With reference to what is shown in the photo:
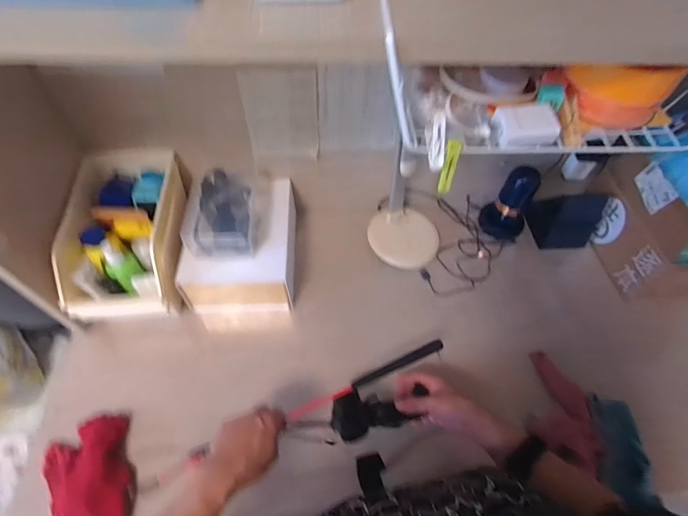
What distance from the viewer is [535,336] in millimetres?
908

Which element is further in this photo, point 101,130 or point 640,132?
point 101,130

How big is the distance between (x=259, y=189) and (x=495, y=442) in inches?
22.15

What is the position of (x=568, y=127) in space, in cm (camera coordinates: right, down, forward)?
(23.1, -13.5, 39.6)

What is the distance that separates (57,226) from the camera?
60.5cm

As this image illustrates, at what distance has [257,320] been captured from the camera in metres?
0.720

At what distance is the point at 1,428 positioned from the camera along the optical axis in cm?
85.3

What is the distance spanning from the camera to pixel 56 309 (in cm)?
59.2

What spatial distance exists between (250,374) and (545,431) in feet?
1.605

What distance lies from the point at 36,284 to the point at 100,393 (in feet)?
0.662

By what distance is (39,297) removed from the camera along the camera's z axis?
1.844ft

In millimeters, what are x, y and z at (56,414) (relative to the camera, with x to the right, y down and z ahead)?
(-459, 251, 614)

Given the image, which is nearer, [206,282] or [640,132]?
[640,132]

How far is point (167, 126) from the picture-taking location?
0.677 m

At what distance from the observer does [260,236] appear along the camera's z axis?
0.699m

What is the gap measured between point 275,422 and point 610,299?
2.368ft

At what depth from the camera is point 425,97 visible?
1.309 ft

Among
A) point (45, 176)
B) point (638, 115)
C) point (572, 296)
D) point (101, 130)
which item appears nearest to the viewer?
point (638, 115)

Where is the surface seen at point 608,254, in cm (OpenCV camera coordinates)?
(54.2, -0.7, 78.9)

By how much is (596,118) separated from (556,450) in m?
0.475

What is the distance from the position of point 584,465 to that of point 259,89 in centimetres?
75.6

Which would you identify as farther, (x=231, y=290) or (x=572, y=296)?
(x=572, y=296)

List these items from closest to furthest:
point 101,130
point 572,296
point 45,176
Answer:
point 45,176 < point 101,130 < point 572,296
